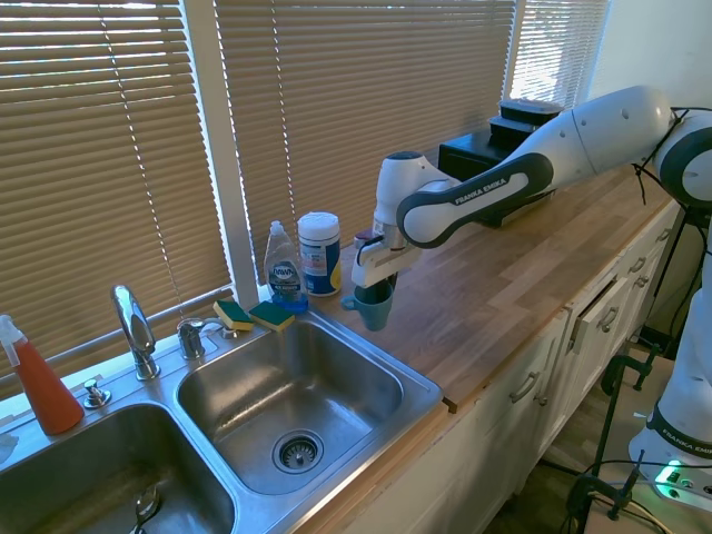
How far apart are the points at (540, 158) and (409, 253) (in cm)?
36.4
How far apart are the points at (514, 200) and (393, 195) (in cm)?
22.4
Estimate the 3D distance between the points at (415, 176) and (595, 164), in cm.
28.8
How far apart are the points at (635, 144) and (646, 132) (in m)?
0.019
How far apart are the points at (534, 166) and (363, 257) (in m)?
0.341
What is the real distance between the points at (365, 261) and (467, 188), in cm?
24.6
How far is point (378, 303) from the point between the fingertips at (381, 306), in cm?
1.6
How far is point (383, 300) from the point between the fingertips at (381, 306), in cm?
3.1
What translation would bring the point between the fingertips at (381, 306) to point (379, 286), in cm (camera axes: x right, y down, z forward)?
-0.5, -4.6, -4.5
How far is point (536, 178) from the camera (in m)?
0.660
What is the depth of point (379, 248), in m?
0.869
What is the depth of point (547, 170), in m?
0.656
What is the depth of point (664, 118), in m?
0.607
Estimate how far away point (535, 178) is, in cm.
66.1
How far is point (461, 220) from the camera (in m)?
0.714
